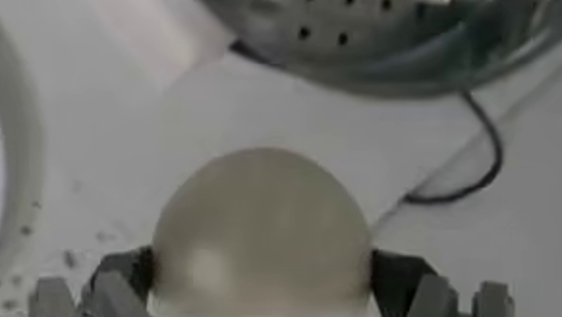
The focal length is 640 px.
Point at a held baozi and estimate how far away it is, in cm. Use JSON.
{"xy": [257, 234], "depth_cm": 22.3}
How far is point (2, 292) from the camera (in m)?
0.481
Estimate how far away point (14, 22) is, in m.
0.449
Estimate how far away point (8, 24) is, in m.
0.448
